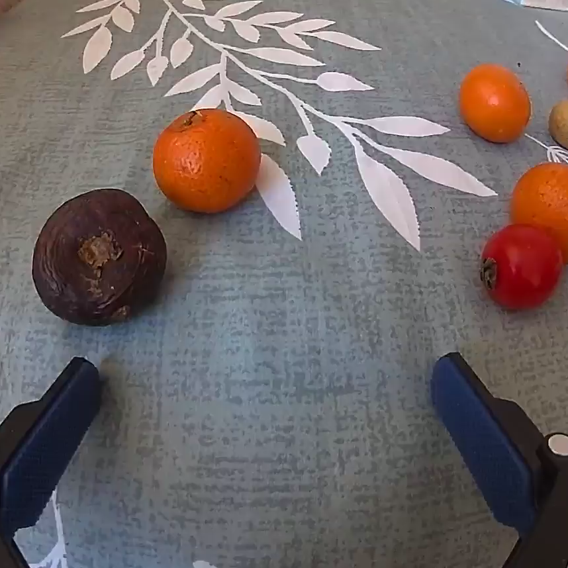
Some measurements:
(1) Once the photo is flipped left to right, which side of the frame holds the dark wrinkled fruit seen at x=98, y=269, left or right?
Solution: right
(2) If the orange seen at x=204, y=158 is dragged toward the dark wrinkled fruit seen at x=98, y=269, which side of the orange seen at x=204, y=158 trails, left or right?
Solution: right
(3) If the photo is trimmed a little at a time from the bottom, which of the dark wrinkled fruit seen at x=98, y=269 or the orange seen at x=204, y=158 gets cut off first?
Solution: the dark wrinkled fruit
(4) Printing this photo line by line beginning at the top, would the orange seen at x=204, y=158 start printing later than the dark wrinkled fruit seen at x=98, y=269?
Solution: no
